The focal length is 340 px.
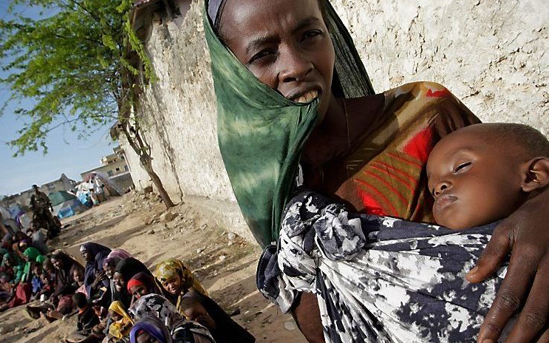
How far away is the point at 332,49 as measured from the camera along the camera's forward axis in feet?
3.23

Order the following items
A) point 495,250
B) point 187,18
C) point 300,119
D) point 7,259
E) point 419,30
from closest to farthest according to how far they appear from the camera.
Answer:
1. point 495,250
2. point 300,119
3. point 419,30
4. point 187,18
5. point 7,259

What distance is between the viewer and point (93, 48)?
9.87 m

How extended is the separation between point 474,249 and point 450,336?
0.20 metres

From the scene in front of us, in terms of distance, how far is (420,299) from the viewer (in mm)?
787

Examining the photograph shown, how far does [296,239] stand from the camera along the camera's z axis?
868 millimetres

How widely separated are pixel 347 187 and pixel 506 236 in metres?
0.39

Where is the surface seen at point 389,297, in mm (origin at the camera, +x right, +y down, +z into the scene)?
(265, 292, 812)

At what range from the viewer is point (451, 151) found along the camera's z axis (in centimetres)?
87

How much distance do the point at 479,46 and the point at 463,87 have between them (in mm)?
268

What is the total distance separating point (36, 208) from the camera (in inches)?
560

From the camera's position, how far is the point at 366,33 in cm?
275

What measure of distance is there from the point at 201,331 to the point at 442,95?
297 centimetres

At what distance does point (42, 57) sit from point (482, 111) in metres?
10.7

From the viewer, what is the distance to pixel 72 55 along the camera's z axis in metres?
9.53

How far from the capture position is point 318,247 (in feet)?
2.79

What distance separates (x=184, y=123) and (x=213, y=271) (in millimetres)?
3546

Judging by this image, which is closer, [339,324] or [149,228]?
[339,324]

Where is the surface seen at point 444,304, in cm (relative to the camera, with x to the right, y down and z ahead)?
(36, 29, 76)

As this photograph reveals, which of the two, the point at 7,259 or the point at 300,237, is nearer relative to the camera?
the point at 300,237

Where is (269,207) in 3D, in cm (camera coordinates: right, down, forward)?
(-2, 10, 100)

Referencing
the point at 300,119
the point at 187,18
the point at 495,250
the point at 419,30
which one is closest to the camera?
the point at 495,250

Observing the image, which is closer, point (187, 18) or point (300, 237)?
point (300, 237)
